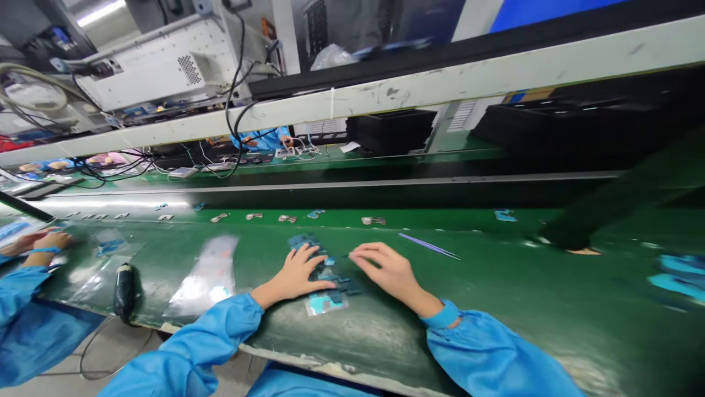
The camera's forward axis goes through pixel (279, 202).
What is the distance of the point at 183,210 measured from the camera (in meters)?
0.87

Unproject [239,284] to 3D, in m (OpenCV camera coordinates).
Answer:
(-0.104, 0.283, 0.455)

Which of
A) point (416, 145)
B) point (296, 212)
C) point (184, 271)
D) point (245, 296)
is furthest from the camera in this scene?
point (416, 145)

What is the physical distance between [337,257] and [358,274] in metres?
0.07

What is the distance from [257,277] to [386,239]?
0.38 m

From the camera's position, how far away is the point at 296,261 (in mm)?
438

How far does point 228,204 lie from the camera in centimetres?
84.3

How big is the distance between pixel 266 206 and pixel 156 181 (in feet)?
4.25

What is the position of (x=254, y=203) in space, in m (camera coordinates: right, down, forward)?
(-0.117, 0.013, 0.815)

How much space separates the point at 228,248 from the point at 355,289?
38.3 cm

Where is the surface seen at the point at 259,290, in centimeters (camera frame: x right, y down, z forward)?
(-4.4, 25.9, 38.8)

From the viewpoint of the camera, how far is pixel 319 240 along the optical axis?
52.2cm

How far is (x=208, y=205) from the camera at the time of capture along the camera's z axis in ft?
2.84

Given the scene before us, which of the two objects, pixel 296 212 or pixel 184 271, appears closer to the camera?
pixel 184 271

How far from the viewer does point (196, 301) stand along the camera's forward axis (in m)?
0.43

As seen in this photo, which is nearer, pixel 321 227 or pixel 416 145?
pixel 321 227

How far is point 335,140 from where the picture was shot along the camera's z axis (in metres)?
1.39

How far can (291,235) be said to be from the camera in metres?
0.56

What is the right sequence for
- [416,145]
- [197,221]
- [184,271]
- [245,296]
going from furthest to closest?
[416,145]
[197,221]
[184,271]
[245,296]

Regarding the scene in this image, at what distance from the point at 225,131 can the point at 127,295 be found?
60.9 cm

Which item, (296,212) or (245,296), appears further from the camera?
(296,212)

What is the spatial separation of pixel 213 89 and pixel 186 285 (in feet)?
2.20

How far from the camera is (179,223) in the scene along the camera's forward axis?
0.76m
